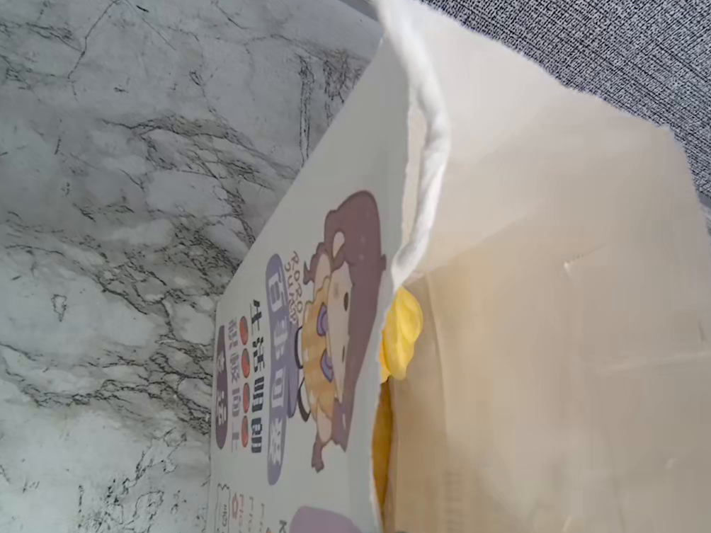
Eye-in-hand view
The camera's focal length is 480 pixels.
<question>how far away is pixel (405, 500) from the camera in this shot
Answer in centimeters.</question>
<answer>24.9 centimetres</answer>
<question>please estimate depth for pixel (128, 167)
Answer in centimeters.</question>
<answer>34.4 centimetres</answer>
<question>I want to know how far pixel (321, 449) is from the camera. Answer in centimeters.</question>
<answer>12.2 centimetres</answer>
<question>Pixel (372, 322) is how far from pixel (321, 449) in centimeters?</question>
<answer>4.0 centimetres</answer>
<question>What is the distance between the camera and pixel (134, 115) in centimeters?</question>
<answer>35.7 centimetres</answer>
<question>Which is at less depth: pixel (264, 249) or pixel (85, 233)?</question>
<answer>pixel (264, 249)</answer>
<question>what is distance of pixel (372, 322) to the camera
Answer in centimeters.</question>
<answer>10.4 centimetres</answer>
